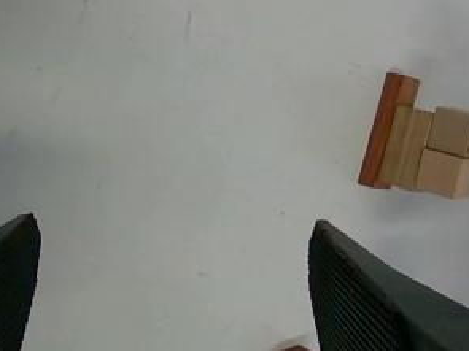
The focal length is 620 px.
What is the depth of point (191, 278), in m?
0.374
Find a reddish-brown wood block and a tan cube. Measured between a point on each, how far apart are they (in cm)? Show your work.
Reddish-brown wood block: at (398, 88), depth: about 46.7 cm
Tan cube: at (444, 173), depth: about 43.7 cm
Offset across the image: about 6.8 cm
Depth offset = 46.7 - 43.7 = 3.0 cm
Distance = sqrt(offset across the image^2 + depth offset^2) = sqrt(6.8^2 + 3.0^2) = 7.4 cm
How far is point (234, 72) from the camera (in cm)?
35.3
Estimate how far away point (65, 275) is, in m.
0.306
